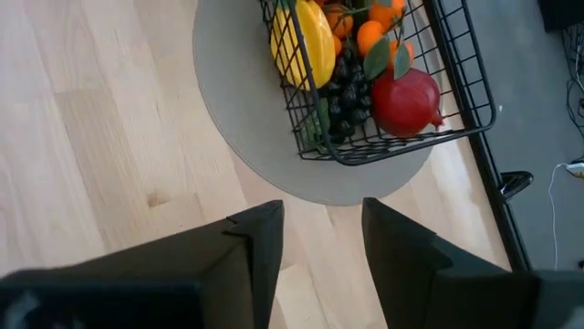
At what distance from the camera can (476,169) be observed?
48.2cm

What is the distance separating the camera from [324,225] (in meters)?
0.36

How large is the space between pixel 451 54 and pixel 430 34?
48mm

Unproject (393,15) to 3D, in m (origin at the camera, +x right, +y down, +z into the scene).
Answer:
(0.128, -0.182, 0.359)

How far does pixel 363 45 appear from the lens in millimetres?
358

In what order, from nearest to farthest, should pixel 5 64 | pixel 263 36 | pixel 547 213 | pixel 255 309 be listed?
pixel 255 309 → pixel 5 64 → pixel 263 36 → pixel 547 213

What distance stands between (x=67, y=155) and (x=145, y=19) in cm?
16.0

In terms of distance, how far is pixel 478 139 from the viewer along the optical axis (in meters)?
0.48

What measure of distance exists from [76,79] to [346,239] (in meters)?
0.34

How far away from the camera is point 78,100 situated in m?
0.28

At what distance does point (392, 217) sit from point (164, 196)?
0.27 meters

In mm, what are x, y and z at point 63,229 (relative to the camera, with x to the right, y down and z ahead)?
(-206, 60, 263)

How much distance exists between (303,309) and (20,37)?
0.40 meters

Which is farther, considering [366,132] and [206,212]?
[366,132]

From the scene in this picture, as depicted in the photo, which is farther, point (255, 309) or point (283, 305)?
point (283, 305)

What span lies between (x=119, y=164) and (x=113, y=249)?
0.08m

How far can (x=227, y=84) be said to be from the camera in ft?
1.10

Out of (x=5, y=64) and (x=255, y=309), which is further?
(x=5, y=64)

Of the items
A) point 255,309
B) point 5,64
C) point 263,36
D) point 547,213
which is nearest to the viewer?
point 255,309

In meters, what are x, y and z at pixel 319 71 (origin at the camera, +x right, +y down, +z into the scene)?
(0.032, -0.101, 0.322)

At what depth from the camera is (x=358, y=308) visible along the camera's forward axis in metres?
0.37

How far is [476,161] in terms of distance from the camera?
484mm

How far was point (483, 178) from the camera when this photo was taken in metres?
0.48
